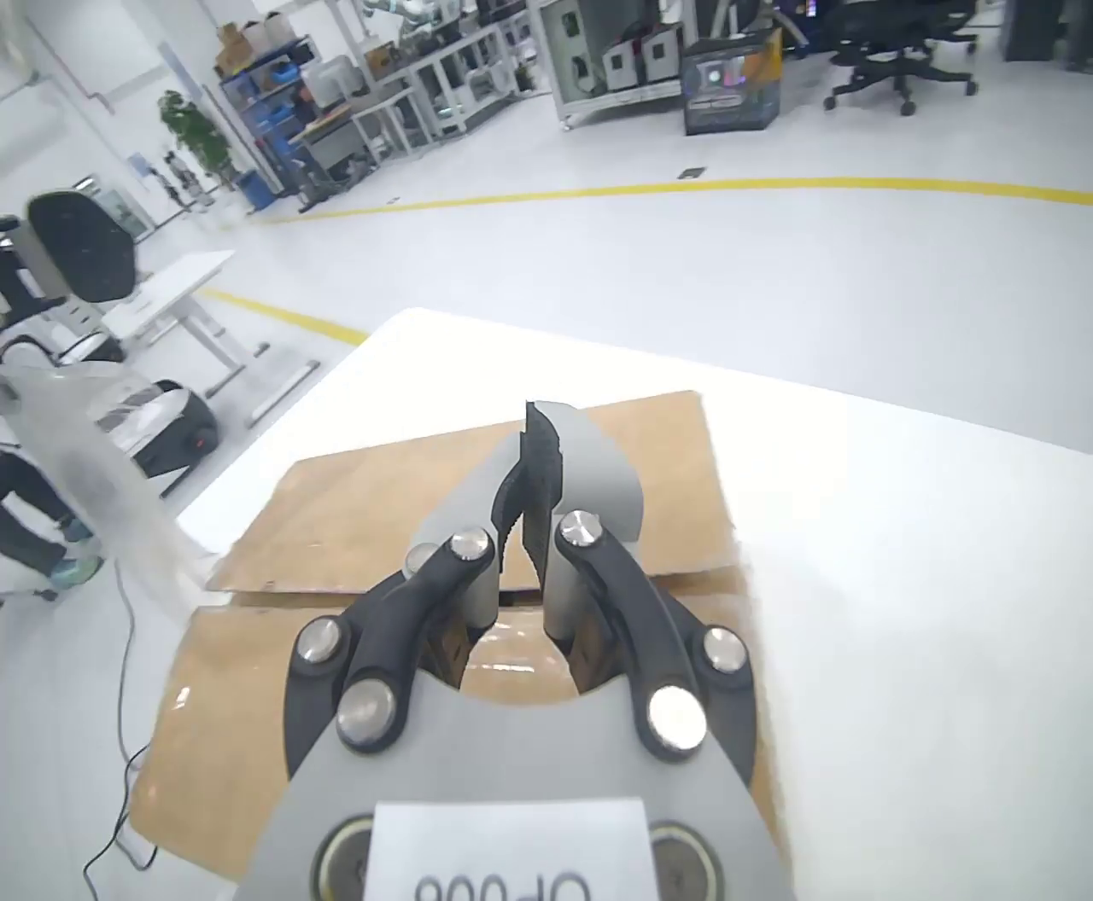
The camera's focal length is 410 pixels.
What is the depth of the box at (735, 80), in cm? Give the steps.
Real size ~ 51.5 cm
Edges: (682, 85), (780, 77)
Apparent size = sqrt((780 - 682)**2 + (85 - 77)**2) = 98 px
Depth = focal length * real size / apparent size = 410 * 51.5 / 98 = 215.5 cm
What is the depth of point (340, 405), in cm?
68.3
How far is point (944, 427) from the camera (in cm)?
31.0
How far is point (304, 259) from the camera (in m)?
3.417
